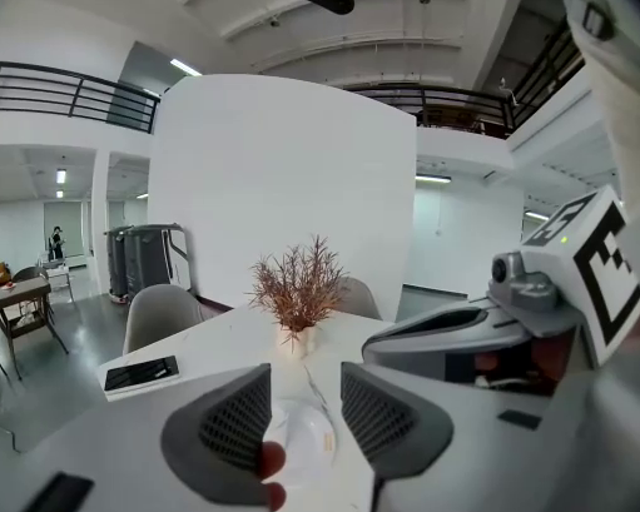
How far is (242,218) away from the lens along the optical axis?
1844mm

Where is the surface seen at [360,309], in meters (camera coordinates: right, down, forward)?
(0.200, 0.263, 0.902)

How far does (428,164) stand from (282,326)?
12.207ft

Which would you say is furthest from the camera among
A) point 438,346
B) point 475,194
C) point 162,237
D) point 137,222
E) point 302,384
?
point 137,222

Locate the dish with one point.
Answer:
[325, 462]

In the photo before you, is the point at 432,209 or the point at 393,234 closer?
the point at 393,234

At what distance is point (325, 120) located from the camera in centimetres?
146.2

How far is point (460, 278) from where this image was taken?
134.30 inches

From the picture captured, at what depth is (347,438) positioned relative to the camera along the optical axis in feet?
0.726

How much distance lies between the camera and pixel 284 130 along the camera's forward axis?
1589 millimetres

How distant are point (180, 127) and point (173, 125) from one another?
10.97 inches

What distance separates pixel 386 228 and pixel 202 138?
2420mm

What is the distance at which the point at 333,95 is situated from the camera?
1.406 m

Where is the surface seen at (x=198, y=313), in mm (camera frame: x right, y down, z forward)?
(-567, 266, 758)

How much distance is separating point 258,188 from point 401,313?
312.2cm

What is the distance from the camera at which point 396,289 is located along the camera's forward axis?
1440 mm

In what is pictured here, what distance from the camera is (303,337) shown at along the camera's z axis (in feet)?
1.336

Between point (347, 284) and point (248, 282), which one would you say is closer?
point (347, 284)
